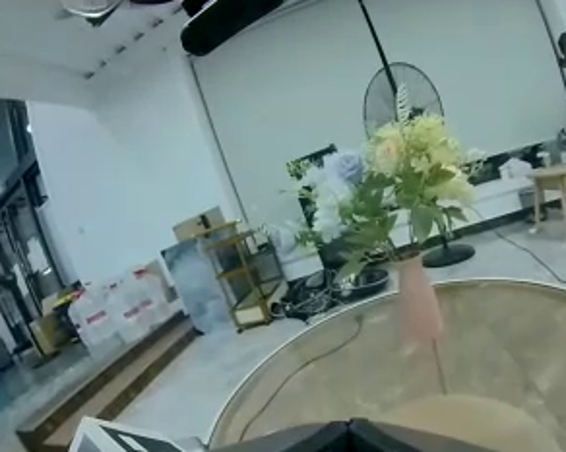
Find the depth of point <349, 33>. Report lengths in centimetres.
239.3 cm
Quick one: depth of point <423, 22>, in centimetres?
220.2 cm
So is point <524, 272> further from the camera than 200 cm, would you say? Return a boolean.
false
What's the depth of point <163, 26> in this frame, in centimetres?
257.4 cm
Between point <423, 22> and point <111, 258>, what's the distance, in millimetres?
3915 mm
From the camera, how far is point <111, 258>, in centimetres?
321.6 cm
